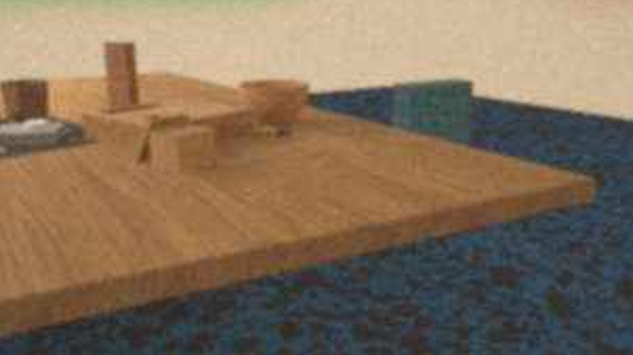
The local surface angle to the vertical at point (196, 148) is 0 deg.
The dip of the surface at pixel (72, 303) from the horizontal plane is 90 deg.
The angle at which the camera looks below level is 15 deg.
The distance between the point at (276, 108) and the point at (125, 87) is 34 centimeters.
